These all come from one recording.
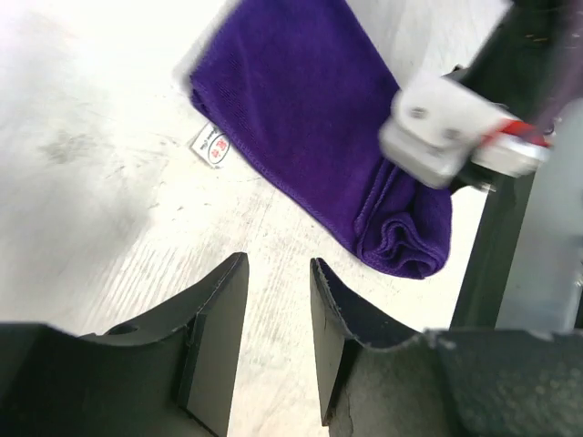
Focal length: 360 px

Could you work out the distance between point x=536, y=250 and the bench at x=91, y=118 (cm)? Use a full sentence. Taking depth into account, point x=536, y=250 and the bench at x=91, y=118 are 70.4 cm apart.
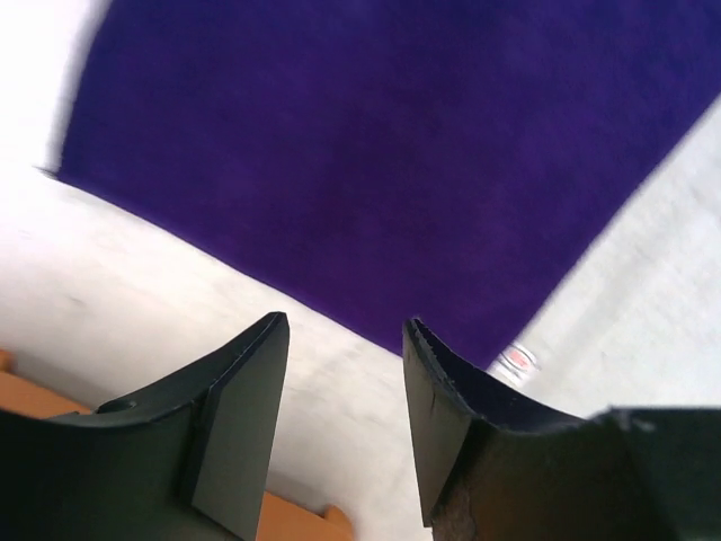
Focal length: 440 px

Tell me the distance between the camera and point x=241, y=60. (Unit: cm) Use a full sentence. The estimated depth of point x=241, y=60 from the camera is 22.6 cm.
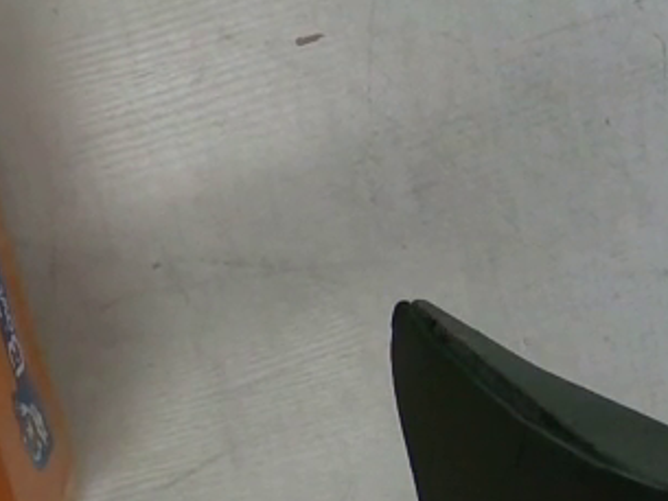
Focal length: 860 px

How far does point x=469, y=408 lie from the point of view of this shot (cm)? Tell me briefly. Point x=469, y=408 lies at roughly 11.4 cm from the camera.
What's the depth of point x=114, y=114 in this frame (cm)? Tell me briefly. From the lens, point x=114, y=114 is about 37.9 cm away.
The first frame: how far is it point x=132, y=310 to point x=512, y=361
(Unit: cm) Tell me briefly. Point x=132, y=310 and point x=512, y=361 sit about 20.4 cm from each other.
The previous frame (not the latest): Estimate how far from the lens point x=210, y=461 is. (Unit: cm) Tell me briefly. The range from the camera to point x=210, y=461 is 7.8 cm.
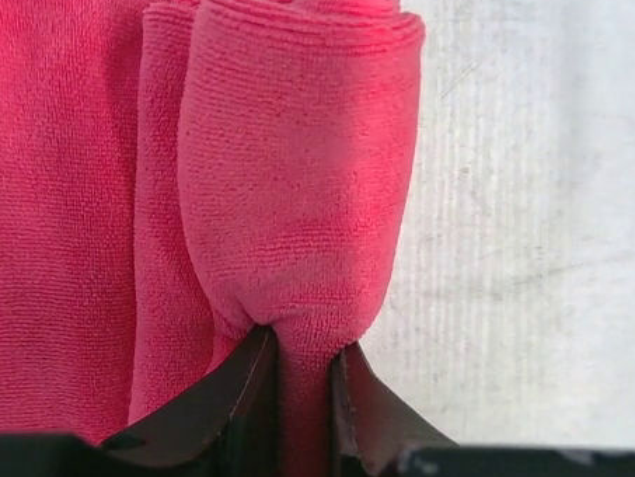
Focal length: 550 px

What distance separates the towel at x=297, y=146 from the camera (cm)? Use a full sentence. The towel at x=297, y=146 has a depth from the camera of 11.4 cm.
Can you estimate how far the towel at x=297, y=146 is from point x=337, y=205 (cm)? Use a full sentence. A straight line from point x=337, y=205 to the towel at x=297, y=146 would be 1.5 cm long.
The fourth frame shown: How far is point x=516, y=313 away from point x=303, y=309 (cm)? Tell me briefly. As the crow flies, point x=516, y=313 to point x=303, y=309 is 11.8 cm.
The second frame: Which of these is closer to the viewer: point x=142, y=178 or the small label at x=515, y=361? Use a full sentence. Of point x=142, y=178 and the small label at x=515, y=361, the camera is closer to point x=142, y=178.
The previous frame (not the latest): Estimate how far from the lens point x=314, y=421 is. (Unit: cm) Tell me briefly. The range from the camera to point x=314, y=421 is 41.0 cm.
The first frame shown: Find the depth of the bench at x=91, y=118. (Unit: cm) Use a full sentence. The camera is separated from the bench at x=91, y=118 by 18.0 cm.
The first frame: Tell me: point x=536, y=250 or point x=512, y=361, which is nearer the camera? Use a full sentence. For point x=536, y=250 versus point x=512, y=361, closer to the camera is point x=512, y=361.
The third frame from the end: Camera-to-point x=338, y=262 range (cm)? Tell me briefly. The camera sees point x=338, y=262 at a depth of 26.3 cm.
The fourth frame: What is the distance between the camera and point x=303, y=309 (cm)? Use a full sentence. As far as I can tell, point x=303, y=309 is 12.1 cm from the camera.
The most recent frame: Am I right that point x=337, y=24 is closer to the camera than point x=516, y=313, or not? yes
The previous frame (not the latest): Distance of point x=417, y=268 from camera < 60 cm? yes
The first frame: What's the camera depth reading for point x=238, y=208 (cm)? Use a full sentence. Relative to the camera, point x=238, y=208 sits at a depth of 23.9 cm.
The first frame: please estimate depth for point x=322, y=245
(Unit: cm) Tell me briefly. The scene depth at point x=322, y=245 is 29.1 cm.
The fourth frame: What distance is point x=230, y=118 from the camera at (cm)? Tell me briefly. The depth of point x=230, y=118 is 11.4 cm.
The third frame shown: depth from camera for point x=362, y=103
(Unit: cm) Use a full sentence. The estimated depth of point x=362, y=103 from the camera is 39.4 cm.
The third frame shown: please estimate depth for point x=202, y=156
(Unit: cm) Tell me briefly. The distance between the lens and point x=202, y=156 is 38.7 cm.
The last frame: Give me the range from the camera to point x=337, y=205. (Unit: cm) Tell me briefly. The camera is separated from point x=337, y=205 by 11.7 cm.
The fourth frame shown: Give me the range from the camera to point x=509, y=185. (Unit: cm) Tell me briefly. The range from the camera to point x=509, y=185 is 20.0 cm.
